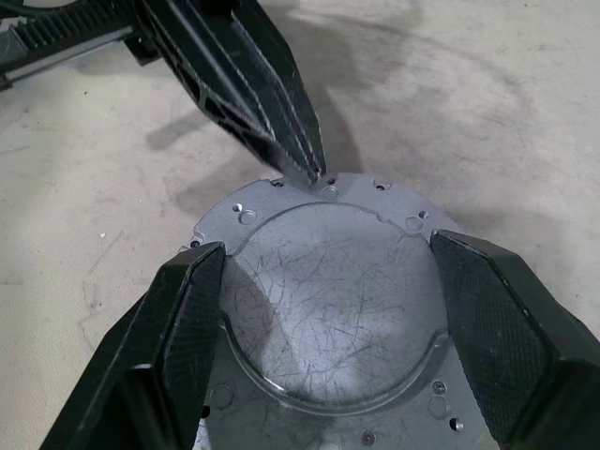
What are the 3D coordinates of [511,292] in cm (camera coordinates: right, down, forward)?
(4.0, 1.3, 6.8)

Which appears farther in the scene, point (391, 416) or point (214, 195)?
point (214, 195)

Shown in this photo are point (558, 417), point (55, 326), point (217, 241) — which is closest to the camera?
point (558, 417)

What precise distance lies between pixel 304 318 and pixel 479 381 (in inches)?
1.60

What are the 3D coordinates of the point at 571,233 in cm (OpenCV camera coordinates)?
(11.0, 0.4, 14.7)

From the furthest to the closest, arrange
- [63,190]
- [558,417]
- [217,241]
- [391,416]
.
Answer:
[63,190] → [217,241] → [391,416] → [558,417]

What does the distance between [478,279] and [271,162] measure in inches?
2.78

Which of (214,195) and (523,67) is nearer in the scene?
(214,195)

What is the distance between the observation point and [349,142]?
0.17 m

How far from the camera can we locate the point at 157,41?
115 mm

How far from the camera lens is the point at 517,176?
0.527 ft

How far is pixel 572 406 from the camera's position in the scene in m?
0.06

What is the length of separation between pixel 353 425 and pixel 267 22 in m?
0.11

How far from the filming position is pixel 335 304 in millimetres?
94

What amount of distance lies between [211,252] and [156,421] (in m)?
0.04

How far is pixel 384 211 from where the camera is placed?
0.11 m

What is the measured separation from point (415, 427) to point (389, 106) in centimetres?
14.4

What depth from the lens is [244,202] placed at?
116 millimetres

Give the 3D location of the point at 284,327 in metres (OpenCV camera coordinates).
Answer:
(-0.003, 0.026, 0.091)

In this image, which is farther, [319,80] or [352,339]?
[319,80]

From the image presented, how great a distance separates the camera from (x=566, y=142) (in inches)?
6.77

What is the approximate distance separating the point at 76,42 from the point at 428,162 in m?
0.14

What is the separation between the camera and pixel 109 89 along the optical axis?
0.636 ft
